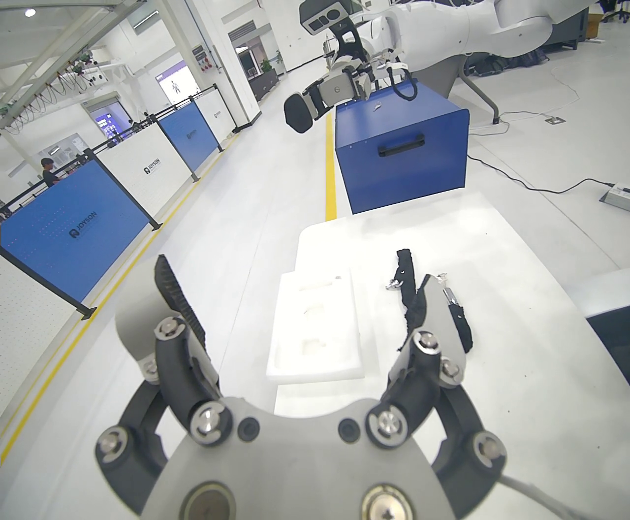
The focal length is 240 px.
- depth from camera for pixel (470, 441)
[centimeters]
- 6.4 cm
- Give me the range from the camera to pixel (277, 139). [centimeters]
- 419.4 cm
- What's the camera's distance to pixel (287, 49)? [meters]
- 6.087 m
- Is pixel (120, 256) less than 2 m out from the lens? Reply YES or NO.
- NO
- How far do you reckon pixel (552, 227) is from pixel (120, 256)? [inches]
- 154.2 in
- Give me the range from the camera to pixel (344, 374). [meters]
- 0.446 m
